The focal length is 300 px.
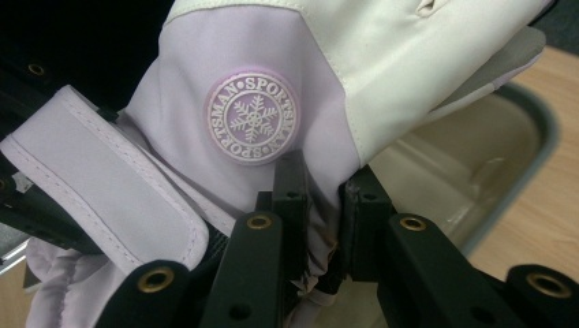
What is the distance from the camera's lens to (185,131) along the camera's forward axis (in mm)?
88

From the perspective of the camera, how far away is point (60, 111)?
10.0 cm

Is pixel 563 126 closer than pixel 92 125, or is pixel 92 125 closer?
pixel 92 125

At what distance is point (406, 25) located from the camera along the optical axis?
8.5 cm

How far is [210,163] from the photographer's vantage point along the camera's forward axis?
0.089 meters

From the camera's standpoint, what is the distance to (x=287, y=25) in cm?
8.2

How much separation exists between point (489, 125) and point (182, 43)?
21.0cm

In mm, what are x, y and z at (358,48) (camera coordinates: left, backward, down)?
(-20, -86, -34)

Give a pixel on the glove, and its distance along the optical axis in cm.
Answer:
(328, 75), 8.8 cm

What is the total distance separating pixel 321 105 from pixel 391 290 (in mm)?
54

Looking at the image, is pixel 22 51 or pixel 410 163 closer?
pixel 22 51

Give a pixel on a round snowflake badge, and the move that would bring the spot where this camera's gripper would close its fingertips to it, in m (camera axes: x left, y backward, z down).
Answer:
(251, 123), offset (0.020, 0.026, -0.020)

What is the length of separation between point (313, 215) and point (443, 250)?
0.040m

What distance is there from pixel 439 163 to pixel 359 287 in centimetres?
12.4

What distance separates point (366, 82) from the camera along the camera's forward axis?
8.6cm

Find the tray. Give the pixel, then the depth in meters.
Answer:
(493,164), 0.218 meters

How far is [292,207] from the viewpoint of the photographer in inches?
2.91

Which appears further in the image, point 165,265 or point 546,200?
point 546,200

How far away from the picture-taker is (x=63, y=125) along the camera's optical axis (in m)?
0.099

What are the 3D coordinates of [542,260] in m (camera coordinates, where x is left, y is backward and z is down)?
(-0.178, -0.205, 0.067)
